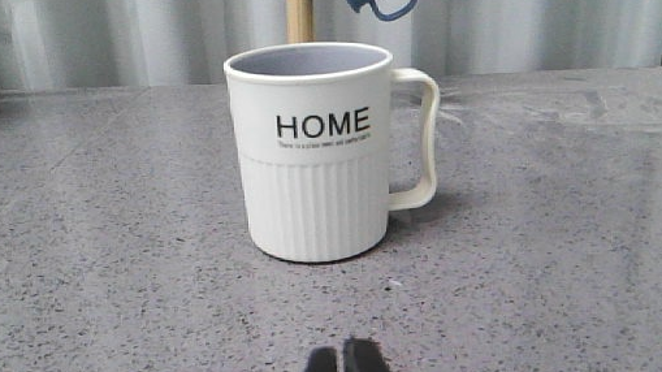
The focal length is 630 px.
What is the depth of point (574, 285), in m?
0.29
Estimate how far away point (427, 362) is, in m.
0.24
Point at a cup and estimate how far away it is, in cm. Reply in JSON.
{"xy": [308, 102], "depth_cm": 26.8}
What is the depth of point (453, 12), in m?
0.65
